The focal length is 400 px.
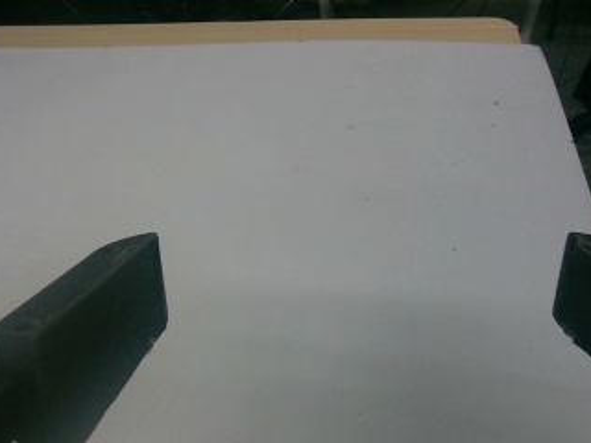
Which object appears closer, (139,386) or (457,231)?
(139,386)

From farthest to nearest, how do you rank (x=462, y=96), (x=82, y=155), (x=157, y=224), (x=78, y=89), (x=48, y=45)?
1. (x=48, y=45)
2. (x=78, y=89)
3. (x=82, y=155)
4. (x=462, y=96)
5. (x=157, y=224)

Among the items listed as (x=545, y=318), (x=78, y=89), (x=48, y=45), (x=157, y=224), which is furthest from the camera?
(x=48, y=45)

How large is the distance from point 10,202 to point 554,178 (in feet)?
1.108

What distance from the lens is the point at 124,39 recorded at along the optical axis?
0.444m

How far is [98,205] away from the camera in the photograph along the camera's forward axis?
0.258m

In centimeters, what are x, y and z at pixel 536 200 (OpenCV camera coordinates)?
(12.9, -1.1, 20.6)

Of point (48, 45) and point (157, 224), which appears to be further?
point (48, 45)

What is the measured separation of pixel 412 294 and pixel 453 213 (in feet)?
0.183

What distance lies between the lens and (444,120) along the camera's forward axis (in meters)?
0.261

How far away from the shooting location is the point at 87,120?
32.7 cm

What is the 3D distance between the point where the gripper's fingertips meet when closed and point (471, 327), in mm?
92

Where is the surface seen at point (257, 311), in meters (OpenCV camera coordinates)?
(-0.018, 0.042, 0.191)

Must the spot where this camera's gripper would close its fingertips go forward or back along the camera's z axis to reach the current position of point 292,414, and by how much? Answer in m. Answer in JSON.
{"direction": "forward", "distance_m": 0.047}

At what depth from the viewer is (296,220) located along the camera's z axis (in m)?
0.225

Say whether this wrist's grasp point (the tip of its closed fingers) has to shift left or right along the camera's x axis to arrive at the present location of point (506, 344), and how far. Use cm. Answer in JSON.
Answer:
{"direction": "right", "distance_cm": 7.2}

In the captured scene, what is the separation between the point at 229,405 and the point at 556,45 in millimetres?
1724

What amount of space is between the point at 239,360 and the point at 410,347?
74 millimetres

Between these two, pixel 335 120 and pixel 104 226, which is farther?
pixel 335 120

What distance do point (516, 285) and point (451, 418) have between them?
0.227 feet

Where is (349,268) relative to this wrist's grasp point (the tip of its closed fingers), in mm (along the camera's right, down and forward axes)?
(11, 17, 87)

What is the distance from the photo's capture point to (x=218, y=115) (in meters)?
0.305

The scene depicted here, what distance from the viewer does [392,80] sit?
0.984 feet

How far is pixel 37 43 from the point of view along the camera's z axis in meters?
0.463

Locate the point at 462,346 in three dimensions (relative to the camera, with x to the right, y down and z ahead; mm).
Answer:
(70, 52, 164)

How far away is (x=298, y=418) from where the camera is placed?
0.157 metres

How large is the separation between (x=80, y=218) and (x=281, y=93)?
0.545 ft
